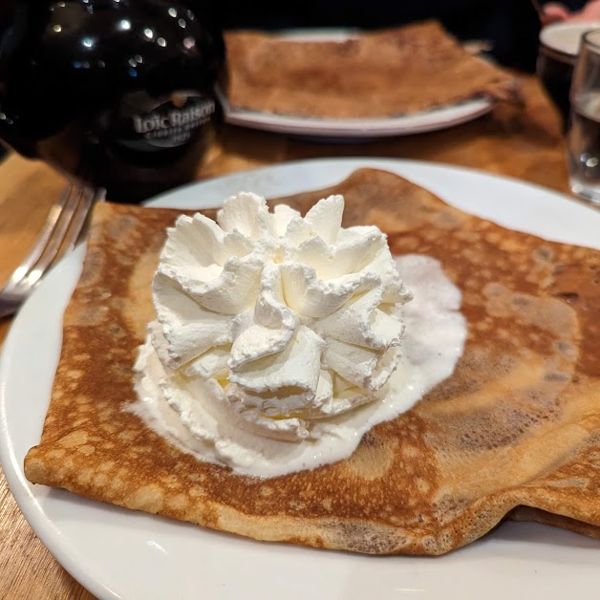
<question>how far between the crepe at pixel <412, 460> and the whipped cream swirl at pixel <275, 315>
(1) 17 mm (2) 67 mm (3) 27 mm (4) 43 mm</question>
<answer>(2)</answer>
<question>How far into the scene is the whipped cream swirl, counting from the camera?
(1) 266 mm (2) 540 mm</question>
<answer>(1)</answer>
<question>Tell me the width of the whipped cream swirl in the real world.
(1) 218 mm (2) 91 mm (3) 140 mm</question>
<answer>(2)</answer>
